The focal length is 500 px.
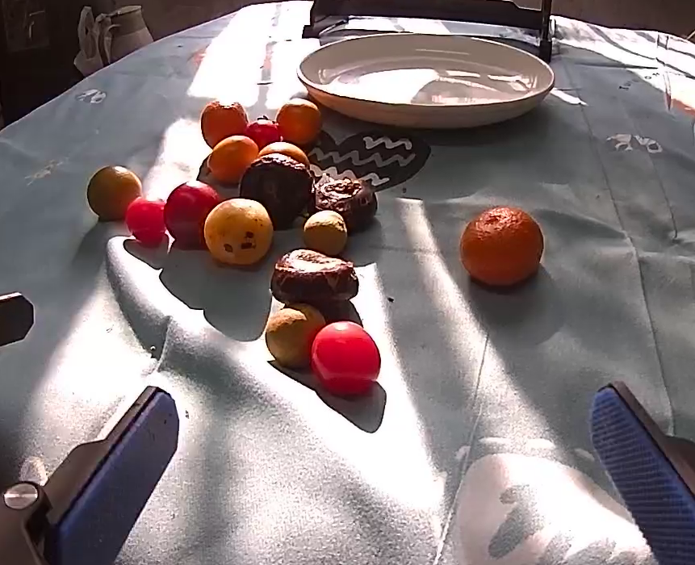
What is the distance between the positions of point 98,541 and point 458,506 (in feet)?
0.386

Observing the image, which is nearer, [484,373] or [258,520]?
[258,520]

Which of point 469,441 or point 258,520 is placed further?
point 469,441

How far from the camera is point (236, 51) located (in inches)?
24.32

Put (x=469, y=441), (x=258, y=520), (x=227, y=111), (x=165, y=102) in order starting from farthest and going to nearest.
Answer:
1. (x=165, y=102)
2. (x=227, y=111)
3. (x=469, y=441)
4. (x=258, y=520)

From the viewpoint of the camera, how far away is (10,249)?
0.318 meters

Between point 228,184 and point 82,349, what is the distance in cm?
17.6

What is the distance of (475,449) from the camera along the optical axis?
0.579ft

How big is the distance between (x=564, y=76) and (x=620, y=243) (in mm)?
334

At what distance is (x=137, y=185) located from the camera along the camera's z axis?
335mm

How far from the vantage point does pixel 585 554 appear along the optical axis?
13.1cm

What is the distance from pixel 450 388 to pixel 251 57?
1.793 ft

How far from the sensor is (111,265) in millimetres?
281

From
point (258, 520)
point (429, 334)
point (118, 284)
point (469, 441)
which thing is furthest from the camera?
point (118, 284)

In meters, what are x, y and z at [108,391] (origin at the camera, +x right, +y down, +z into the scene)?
(-0.110, 0.051, 0.206)

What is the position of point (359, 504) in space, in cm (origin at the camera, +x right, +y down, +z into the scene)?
(0.3, 7.5, 15.7)

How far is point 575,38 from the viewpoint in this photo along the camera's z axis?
0.664 m

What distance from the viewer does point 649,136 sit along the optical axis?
370 millimetres

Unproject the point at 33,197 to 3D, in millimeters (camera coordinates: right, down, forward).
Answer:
(-282, -70, 375)

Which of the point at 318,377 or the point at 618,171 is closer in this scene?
the point at 318,377

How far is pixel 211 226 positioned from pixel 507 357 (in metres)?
0.172

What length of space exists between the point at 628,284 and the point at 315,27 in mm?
624

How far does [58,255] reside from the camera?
307 millimetres
